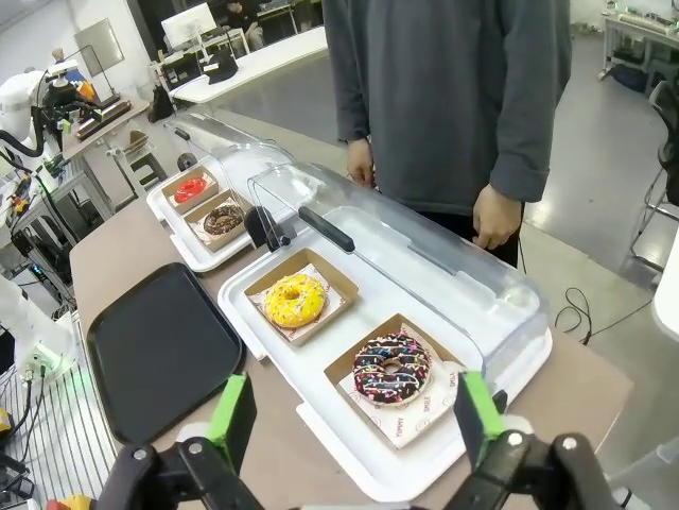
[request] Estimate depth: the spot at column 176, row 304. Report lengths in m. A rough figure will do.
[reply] 0.66 metres
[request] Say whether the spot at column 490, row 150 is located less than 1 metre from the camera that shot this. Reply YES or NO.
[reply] YES
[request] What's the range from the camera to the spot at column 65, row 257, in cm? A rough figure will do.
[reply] 204 centimetres
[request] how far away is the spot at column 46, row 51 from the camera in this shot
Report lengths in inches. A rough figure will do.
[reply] 146 inches
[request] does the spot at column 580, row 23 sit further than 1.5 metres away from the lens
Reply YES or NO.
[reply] YES
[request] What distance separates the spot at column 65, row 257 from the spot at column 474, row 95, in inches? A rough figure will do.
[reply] 99 inches
